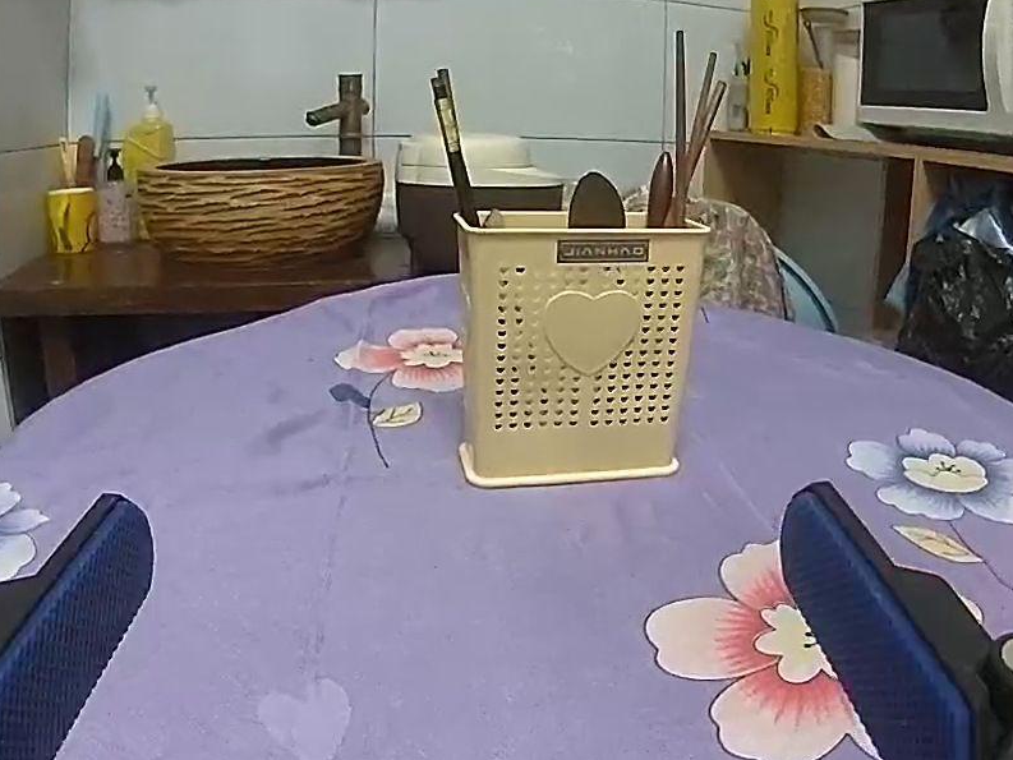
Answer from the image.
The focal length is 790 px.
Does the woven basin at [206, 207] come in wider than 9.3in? No.
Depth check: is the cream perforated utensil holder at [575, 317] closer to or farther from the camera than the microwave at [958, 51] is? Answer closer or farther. Closer.
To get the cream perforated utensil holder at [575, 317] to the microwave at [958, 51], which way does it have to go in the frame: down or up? Up.
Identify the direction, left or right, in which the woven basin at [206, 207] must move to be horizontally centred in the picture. Right.
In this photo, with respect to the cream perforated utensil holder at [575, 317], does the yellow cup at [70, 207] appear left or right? Left.
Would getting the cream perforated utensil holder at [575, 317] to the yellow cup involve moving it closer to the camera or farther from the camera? Farther.
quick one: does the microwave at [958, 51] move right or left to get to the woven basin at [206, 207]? Left.
